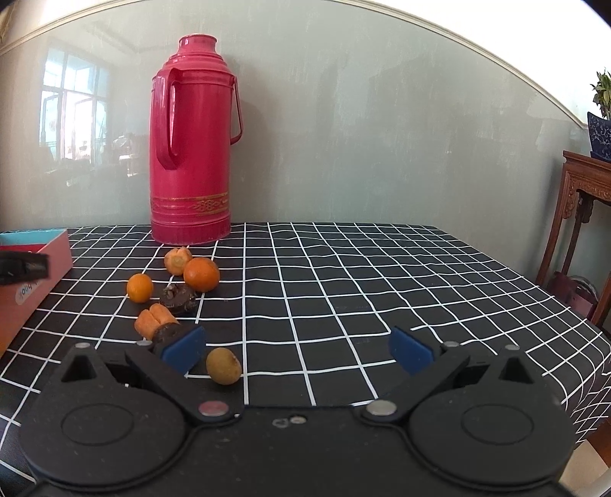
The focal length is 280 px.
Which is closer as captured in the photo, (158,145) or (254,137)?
(158,145)

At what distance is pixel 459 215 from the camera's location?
27.03 inches

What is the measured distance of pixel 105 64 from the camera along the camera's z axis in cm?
39.7

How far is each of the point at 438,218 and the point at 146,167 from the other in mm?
709

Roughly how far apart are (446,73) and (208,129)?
0.60 m

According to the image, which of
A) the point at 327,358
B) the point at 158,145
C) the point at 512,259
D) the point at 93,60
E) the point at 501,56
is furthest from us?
the point at 512,259

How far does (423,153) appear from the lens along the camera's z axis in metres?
0.60

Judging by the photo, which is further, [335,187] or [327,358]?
[335,187]

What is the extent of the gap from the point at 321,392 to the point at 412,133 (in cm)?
60.9

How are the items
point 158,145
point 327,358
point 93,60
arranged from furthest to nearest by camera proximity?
point 93,60 > point 158,145 > point 327,358

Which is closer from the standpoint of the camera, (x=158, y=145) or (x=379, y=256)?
(x=158, y=145)

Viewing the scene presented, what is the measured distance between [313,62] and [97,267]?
0.55 m

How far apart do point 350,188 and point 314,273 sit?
0.31 metres

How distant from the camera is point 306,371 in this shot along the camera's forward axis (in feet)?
0.69

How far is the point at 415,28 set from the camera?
47.7 cm

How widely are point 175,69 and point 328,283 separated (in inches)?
14.61

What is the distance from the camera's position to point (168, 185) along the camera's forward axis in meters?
0.40

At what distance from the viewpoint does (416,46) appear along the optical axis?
1.635 ft

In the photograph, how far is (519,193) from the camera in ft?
2.32

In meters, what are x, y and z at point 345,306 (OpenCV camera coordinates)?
(0.051, 0.050, 0.304)

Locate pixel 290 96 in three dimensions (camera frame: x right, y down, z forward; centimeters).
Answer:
(-1.7, -33.2, 51.2)

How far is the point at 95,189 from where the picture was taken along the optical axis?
49.5cm

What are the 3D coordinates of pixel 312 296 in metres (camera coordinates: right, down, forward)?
(0.016, 0.041, 0.318)
